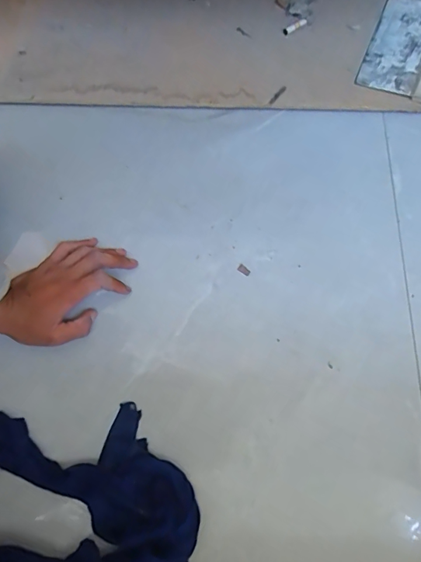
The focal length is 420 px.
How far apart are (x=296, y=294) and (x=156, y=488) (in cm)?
26.8

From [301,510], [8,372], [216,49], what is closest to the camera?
[301,510]

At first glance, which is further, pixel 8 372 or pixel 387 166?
pixel 387 166

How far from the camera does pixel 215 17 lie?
66.0cm

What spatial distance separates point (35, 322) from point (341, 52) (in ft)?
1.895

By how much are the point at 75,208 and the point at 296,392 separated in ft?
1.226

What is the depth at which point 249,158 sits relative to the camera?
0.595 metres

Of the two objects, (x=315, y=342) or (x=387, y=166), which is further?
(x=387, y=166)

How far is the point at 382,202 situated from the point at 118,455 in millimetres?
454

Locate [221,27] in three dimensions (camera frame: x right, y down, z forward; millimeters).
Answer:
(17, -404, 656)

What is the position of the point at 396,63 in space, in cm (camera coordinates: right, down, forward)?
(27.6, -32.1, 61.2)

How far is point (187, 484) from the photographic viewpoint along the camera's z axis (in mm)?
448

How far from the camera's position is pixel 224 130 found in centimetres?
60.3

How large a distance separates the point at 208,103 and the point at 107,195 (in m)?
0.201

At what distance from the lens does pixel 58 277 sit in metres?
0.493

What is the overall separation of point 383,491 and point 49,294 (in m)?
0.415

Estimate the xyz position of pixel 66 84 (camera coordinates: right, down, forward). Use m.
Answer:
(-0.215, -0.294, 0.620)

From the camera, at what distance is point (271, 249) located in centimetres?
54.2

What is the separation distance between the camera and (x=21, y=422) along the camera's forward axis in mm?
476

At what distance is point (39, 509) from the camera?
0.456 metres

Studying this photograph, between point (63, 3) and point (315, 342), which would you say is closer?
point (315, 342)

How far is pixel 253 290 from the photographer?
52.8cm

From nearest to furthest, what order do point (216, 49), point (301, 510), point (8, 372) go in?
point (301, 510), point (8, 372), point (216, 49)
